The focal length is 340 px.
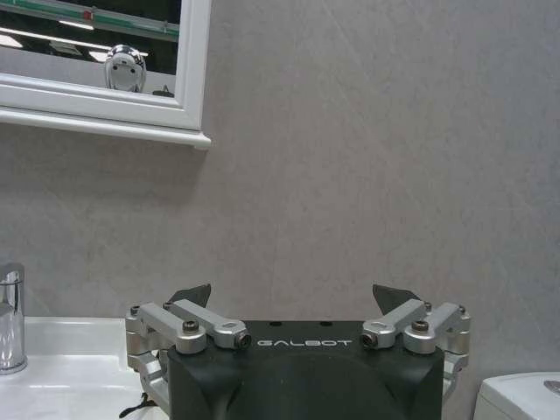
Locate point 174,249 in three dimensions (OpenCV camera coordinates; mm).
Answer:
(-192, 73, 657)

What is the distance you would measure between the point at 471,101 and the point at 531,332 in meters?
0.572

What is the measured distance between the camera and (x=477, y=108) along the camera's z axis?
0.710 m

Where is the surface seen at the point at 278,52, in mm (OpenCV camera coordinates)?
(8, -293, 624)

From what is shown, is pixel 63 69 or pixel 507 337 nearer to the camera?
pixel 63 69

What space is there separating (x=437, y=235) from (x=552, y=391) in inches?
17.88

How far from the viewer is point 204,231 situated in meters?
0.659

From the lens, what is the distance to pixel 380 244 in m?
0.715

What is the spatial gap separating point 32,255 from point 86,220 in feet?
0.404

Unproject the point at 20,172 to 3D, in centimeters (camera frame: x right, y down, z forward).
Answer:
(-45.3, -7.0, 60.7)

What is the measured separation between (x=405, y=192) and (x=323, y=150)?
0.198m

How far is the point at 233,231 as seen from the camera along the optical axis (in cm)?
66.7

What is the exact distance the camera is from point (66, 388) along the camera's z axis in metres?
0.556

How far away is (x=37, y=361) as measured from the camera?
607 millimetres

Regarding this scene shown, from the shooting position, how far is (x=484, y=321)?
784 millimetres

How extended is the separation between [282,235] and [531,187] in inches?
22.76

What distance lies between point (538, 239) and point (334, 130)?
1.821 ft

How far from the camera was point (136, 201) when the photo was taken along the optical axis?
0.631 m

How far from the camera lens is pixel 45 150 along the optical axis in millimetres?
604
